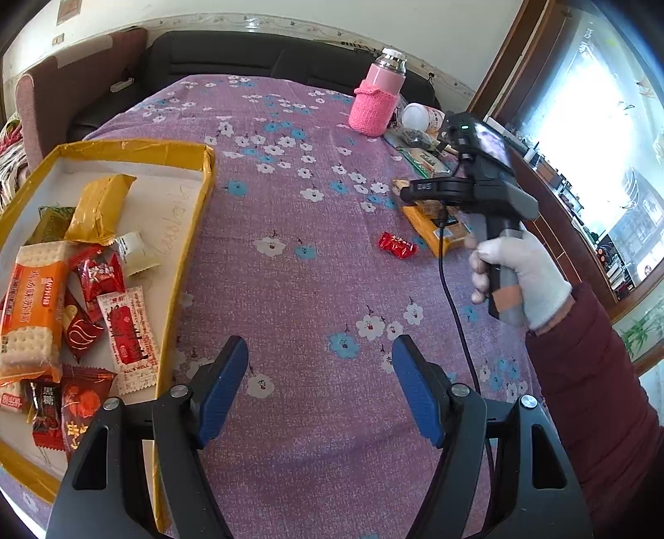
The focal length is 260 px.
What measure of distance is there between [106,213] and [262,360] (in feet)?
0.587

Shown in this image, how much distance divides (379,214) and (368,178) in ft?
0.246

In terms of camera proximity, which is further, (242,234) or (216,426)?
(242,234)

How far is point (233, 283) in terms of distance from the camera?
0.194 m

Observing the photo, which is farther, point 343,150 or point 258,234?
point 343,150

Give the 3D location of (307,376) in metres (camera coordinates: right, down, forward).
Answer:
(-0.008, 0.073, 0.168)

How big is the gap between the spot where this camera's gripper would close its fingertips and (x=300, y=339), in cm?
5.7

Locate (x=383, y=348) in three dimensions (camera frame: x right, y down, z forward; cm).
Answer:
(5.2, 6.3, 19.8)

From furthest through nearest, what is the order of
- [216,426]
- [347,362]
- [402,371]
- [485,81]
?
[485,81]
[347,362]
[402,371]
[216,426]

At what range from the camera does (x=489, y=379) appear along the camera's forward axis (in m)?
0.206

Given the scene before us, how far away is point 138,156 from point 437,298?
0.360 metres

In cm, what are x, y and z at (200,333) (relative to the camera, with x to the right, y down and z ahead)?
(-8.3, 4.3, 16.2)

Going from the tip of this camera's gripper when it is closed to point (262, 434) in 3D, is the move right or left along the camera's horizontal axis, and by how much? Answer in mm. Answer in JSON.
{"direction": "left", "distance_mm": 35}

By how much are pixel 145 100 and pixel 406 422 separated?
0.646 meters

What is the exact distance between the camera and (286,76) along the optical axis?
42.68 inches

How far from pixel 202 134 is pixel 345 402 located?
36.0 centimetres

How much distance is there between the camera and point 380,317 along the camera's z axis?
0.216m

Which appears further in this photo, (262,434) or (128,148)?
(128,148)

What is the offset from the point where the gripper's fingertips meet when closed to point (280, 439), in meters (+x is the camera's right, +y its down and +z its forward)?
(-0.024, 0.071, 0.005)

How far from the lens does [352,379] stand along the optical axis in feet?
0.576

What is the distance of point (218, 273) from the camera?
194 millimetres

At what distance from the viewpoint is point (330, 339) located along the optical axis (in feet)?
0.625

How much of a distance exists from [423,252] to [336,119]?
34.8 centimetres

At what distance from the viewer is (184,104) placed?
1.169 feet

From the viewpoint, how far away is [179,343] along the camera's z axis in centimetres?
15.2

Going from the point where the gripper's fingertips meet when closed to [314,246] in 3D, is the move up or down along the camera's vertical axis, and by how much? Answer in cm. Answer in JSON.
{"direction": "up", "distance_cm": 5.9}

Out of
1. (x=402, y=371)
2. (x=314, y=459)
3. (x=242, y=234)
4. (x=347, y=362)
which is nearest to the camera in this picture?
(x=402, y=371)
